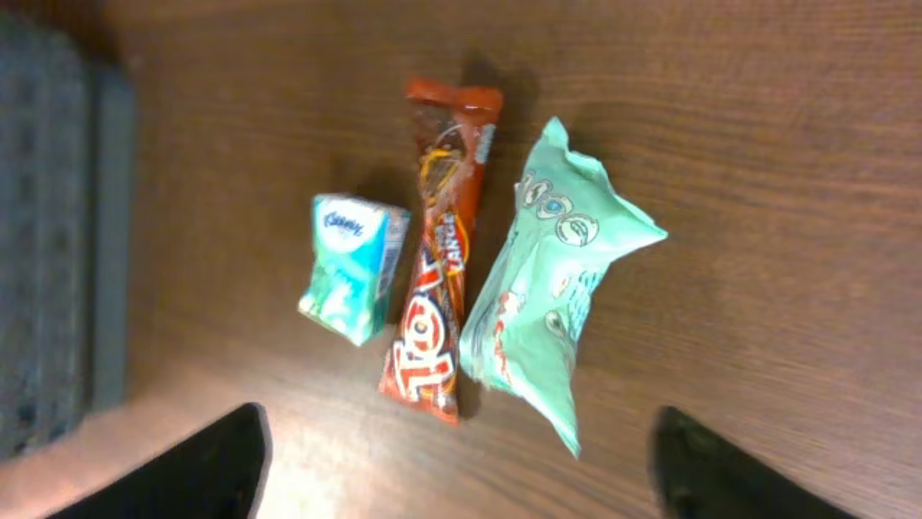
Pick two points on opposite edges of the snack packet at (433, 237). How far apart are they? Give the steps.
Real span ≈ 16.3 cm
Opposite edges: (410, 404), (455, 90)
Span in pixels = √((455 - 410)² + (404 - 90)²) = 317 px
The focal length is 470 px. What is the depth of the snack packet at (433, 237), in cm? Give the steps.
Depth = focal length × real span / span in pixels = 470 × 16.3 / 317 = 24.2 cm
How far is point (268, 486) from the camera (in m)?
0.343
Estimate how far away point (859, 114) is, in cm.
17.0
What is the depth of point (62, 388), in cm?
39.0
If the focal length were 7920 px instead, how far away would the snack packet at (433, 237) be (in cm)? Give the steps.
Depth = focal length × real span / span in pixels = 7920 × 16.3 / 317 = 407.2 cm
